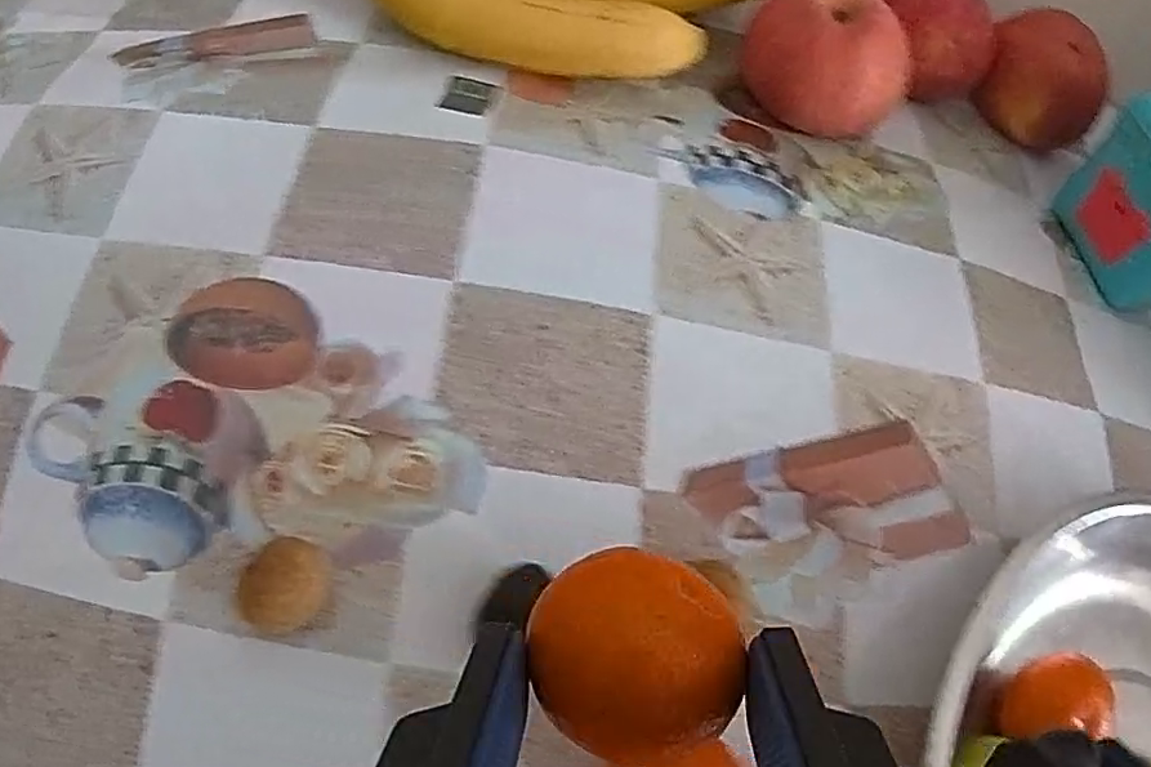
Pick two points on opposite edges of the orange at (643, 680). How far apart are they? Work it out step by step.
Actual size ≈ 3.4 cm
Opposite edges: (604, 549), (666, 754)
Size in the image = √((666 − 604)² + (754 − 549)²) = 214 px
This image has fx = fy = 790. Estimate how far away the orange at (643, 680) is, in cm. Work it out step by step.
Depth = focal length × actual size / size in the image = 790 × 3.4 / 214 = 12.6 cm
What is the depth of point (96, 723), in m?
0.170
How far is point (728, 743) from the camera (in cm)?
21.0
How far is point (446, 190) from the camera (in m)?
0.264
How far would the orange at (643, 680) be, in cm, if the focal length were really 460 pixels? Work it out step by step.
Depth = focal length × actual size / size in the image = 460 × 3.4 / 214 = 7.3 cm
